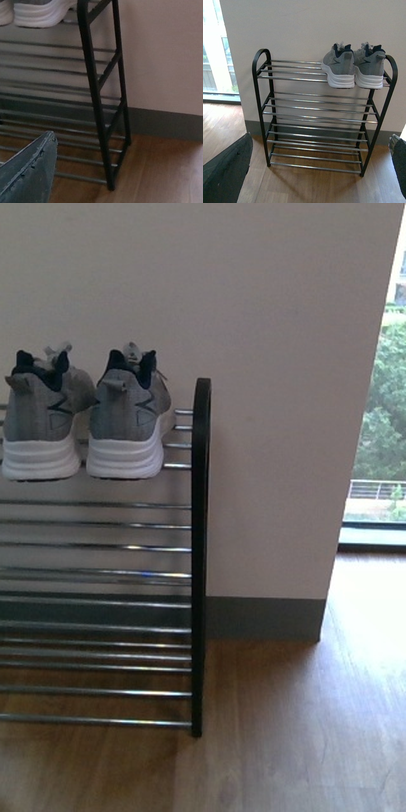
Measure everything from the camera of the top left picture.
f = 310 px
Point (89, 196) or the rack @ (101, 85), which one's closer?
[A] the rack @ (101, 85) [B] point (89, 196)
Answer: A
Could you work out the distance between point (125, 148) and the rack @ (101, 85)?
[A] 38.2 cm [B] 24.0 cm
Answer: A
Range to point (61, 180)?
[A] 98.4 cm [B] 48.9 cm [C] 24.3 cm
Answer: A
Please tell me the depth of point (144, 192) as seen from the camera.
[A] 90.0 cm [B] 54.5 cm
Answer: A
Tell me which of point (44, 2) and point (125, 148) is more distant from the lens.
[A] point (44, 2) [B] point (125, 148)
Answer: B
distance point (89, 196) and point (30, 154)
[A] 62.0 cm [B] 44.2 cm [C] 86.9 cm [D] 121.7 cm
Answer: C
